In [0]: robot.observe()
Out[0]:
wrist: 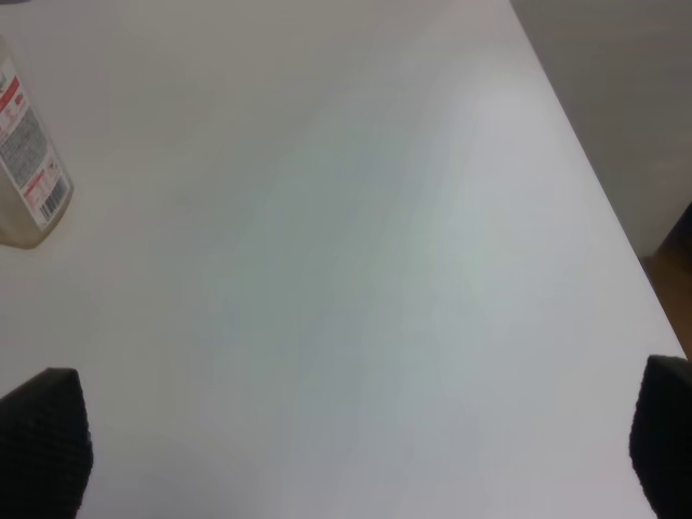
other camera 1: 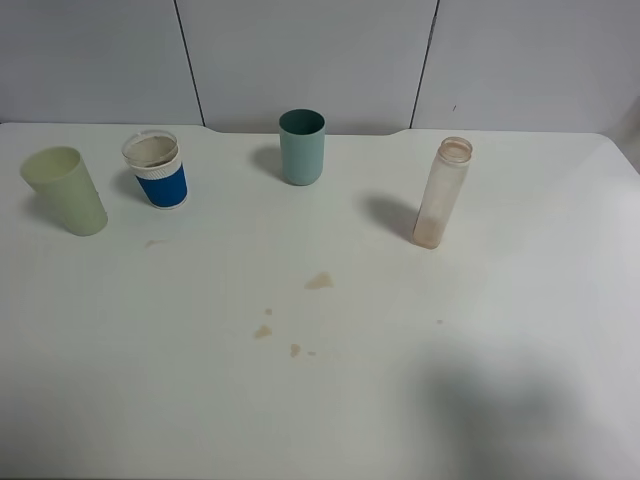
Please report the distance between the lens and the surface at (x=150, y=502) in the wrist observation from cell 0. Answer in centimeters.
32.3
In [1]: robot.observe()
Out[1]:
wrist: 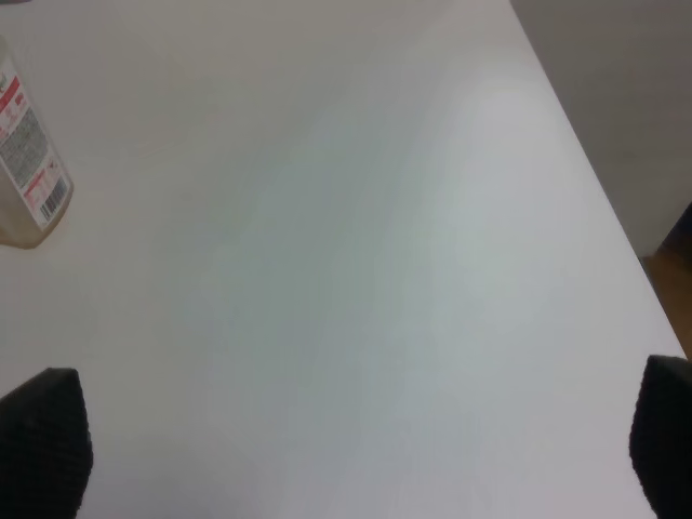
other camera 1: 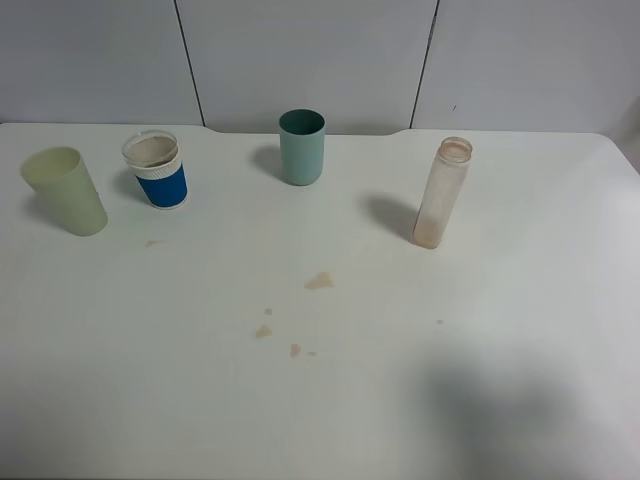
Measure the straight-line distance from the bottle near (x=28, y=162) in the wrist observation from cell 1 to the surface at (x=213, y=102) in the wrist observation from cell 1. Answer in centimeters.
16.4
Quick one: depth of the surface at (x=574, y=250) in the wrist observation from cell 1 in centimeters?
42.8
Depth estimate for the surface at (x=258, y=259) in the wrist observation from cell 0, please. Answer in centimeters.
41.7
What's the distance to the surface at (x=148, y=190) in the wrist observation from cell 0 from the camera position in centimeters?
45.2
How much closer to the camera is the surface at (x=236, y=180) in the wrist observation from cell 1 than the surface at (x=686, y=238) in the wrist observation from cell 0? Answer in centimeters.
97.5
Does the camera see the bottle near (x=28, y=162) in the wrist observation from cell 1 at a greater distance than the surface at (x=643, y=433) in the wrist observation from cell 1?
yes
